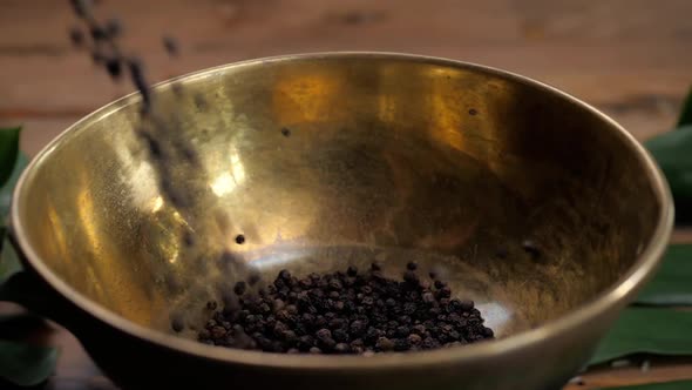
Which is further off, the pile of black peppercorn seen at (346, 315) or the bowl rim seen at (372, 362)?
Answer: The pile of black peppercorn, I'd say.
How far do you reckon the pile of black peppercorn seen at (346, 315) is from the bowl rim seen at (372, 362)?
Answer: Roughly 14.9 centimeters in a straight line.
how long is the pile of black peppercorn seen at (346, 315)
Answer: 10.4 centimeters.
